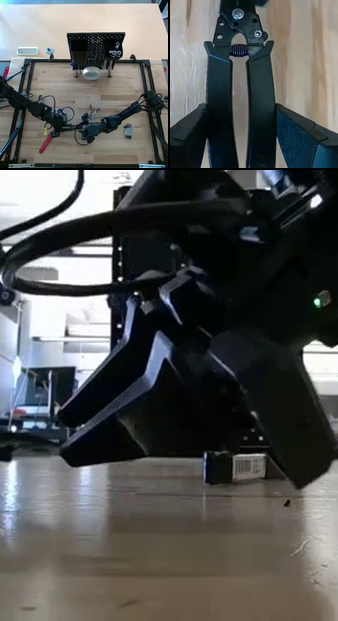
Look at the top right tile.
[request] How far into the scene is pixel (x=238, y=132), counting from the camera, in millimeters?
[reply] 133 millimeters
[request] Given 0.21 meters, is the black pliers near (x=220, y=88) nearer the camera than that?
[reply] Yes
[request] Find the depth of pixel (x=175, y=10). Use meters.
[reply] 0.121 meters
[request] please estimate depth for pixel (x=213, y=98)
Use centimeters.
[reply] 9.4 centimeters
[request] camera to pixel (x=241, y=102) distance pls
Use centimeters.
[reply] 13.7 centimeters
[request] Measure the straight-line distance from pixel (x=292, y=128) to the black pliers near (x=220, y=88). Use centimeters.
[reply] 4.8 centimeters
